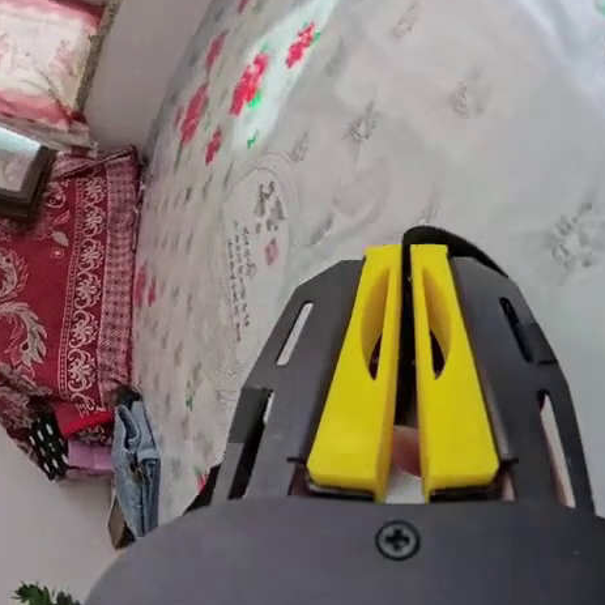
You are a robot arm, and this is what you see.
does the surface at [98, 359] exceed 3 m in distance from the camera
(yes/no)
no
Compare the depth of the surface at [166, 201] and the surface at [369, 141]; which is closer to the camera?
the surface at [369, 141]
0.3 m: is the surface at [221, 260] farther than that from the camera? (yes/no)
yes
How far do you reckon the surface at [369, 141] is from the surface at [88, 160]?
1.73 m
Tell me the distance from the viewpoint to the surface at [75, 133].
1.46 m
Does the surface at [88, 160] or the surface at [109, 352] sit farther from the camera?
the surface at [88, 160]
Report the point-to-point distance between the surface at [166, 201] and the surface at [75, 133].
0.79 m
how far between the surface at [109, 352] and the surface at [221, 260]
0.94 m
